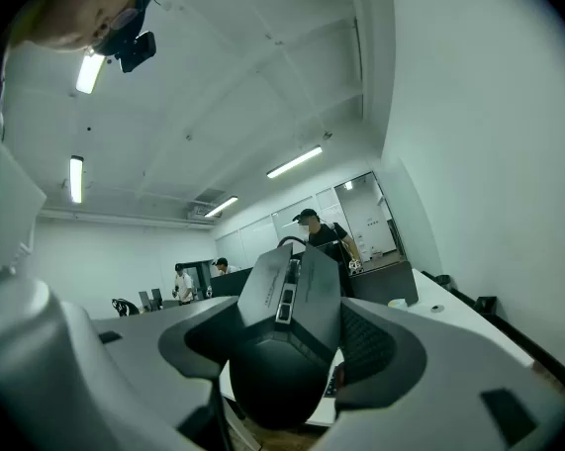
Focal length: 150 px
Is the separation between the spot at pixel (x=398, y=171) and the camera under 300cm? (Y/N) Y
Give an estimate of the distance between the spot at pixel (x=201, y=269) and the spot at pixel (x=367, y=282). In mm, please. 5151mm
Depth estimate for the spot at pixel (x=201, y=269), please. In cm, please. 458.0cm
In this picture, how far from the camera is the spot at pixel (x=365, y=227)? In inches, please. 160.1in
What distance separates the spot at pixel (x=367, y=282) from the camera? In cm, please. 67.6cm
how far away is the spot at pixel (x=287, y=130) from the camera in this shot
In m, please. 2.495m
